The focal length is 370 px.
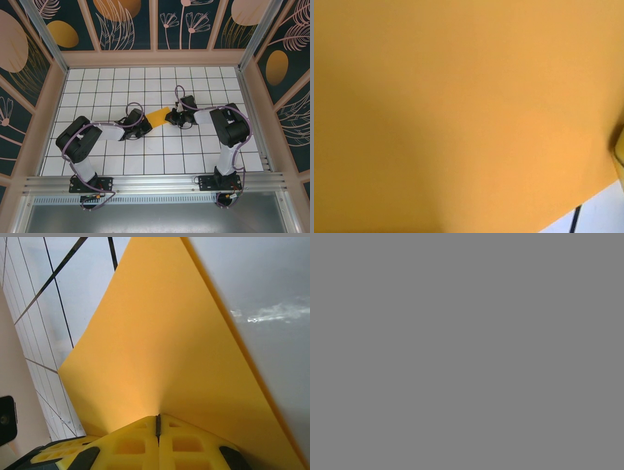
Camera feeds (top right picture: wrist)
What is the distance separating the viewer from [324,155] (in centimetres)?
6.8

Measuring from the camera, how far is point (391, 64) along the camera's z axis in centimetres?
7.6

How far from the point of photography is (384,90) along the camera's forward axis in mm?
76

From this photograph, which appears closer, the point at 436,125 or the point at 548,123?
the point at 436,125

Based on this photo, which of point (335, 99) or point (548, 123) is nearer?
point (335, 99)

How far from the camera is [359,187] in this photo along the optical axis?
7.4 cm

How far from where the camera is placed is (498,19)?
0.096 metres

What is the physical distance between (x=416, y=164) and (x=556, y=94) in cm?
5.5

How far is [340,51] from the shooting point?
6.8 centimetres

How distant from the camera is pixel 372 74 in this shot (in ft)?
0.240

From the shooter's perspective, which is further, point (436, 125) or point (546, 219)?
point (546, 219)

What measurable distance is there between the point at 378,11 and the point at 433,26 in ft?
0.046

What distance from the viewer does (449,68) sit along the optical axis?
0.087m

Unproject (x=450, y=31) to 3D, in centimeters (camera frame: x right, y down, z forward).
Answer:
(-0.4, -1.9, 8.6)

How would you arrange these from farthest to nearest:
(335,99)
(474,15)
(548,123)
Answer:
(548,123)
(474,15)
(335,99)

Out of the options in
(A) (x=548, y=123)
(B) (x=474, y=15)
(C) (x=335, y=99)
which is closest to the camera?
(C) (x=335, y=99)

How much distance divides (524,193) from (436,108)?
0.046 meters

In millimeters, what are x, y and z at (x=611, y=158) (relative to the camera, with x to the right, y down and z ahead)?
(57, 17, 150)

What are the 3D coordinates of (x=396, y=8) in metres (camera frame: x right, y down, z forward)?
(-0.015, -0.022, 0.075)

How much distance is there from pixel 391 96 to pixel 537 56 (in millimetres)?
50

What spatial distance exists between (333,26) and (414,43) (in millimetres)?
18

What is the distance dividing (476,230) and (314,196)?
4.9cm

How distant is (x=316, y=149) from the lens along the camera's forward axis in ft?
0.219
